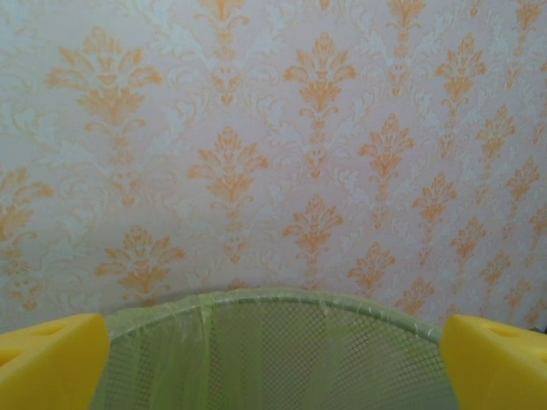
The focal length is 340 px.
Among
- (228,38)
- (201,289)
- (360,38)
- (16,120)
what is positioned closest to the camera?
(16,120)

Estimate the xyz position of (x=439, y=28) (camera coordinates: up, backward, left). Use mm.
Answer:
(143, -268, -137)

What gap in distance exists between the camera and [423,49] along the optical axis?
0.883ft

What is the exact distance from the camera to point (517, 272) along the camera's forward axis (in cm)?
46.8

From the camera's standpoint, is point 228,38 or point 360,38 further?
point 360,38

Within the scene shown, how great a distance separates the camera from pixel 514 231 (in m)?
0.43

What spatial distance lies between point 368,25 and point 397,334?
0.21m

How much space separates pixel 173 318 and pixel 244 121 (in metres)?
0.14

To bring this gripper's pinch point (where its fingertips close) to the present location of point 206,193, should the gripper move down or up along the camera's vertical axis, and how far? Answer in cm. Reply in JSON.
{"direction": "up", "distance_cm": 4.4}

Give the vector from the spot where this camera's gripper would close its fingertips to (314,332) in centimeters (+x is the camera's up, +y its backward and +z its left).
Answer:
(-4.6, -11.8, -2.7)

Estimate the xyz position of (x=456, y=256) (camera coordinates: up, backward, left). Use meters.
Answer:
(-0.060, -0.395, -0.222)

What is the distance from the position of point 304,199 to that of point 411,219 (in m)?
0.13

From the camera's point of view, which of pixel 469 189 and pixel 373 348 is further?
pixel 469 189

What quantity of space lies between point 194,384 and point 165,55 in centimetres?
20.0

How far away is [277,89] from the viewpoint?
233 mm

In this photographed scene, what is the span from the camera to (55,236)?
0.21 m

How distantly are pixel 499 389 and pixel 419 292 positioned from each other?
13.65 inches

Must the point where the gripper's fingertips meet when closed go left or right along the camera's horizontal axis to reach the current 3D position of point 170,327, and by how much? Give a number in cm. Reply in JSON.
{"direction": "left", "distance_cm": 5.9}

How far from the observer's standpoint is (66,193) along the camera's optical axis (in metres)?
0.20

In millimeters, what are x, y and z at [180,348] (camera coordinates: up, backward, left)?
(-84, -198, 52)

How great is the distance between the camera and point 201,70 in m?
0.21

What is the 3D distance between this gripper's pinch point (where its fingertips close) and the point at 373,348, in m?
0.13

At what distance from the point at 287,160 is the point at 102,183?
5.10 inches

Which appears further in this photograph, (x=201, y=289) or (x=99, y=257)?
(x=201, y=289)

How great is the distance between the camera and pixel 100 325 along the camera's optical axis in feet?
0.29

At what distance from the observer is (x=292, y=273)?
30.1 cm

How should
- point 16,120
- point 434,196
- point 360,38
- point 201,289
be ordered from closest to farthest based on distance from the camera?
point 16,120, point 360,38, point 201,289, point 434,196
